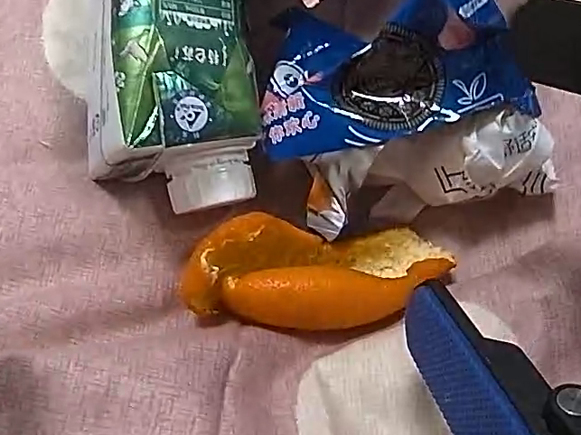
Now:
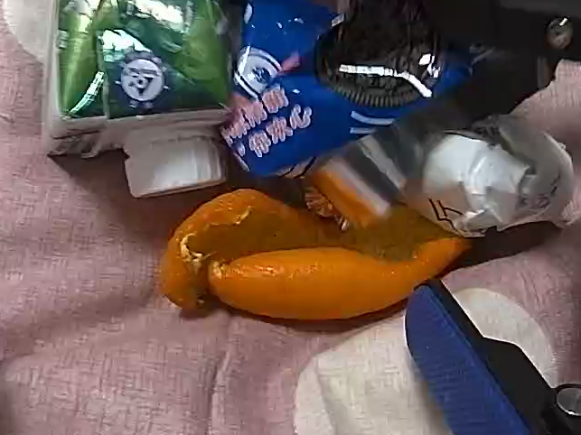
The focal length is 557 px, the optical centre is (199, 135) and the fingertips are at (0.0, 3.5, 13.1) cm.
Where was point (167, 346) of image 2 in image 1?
[186, 345]
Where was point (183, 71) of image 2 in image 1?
[223, 106]
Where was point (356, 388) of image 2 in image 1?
[351, 388]
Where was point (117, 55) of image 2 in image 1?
[169, 93]
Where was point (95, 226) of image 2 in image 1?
[123, 243]
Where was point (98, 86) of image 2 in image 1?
[156, 119]
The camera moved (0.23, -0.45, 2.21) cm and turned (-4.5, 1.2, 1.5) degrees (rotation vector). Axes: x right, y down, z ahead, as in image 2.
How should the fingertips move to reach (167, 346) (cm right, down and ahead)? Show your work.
In image 1: (186, 345)
Lens distortion: small
Without the rotation = (186, 345) rotated by (4.5, -1.2, -1.5) degrees = (180, 297)
Parallax in y = 297 - 346 = -49 px
Pixels from centre = 297 - 135 = 162 px
Depth = (focal length * move down - pixels from centre * move ahead) / parallax = (557 * (-0.45) - 162 * 2.21) / (-49) = (-250.65 - 358.02) / (-49) = -608.67 / (-49) = 12.4 cm
Right of the camera ≈ -0.8 cm
Down from the camera ≈ 4.9 cm
Offset = (right, down, depth) - fingertips = (-0.8, 4.9, 12.4) - (0.0, 3.5, 13.1) = (-0.8, 1.4, -0.7) cm
Between the fingers? maybe
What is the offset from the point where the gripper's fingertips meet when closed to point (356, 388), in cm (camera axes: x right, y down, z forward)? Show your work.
In image 1: (351, 388)
Lens distortion: large, but it mostly cancels out here
Without the rotation = (351, 388) rotated by (4.5, -1.2, -1.5) degrees = (340, 332)
Parallax in y = 332 - 388 = -56 px
Pixels from centre = 332 - 135 = 197 px
Depth = (focal length * move down - pixels from centre * move ahead) / parallax = (557 * (-0.45) - 197 * 2.21) / (-56) = (-250.65 - 435.37) / (-56) = -686.02 / (-56) = 12.3 cm
Right of the camera ≈ 3.8 cm
Down from the camera ≈ 6.3 cm
Offset = (right, down, depth) - fingertips = (3.8, 6.3, 12.3) - (0.0, 3.5, 13.1) = (3.8, 2.8, -0.8) cm
Between the fingers? no
